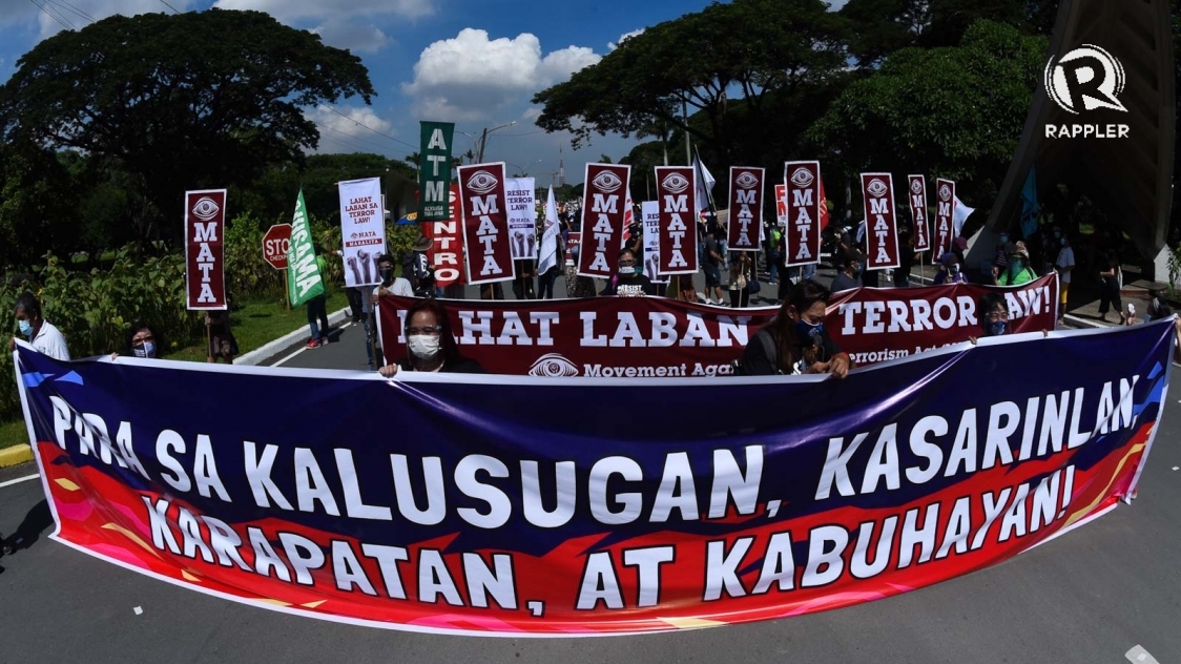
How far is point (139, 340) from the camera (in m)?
6.219
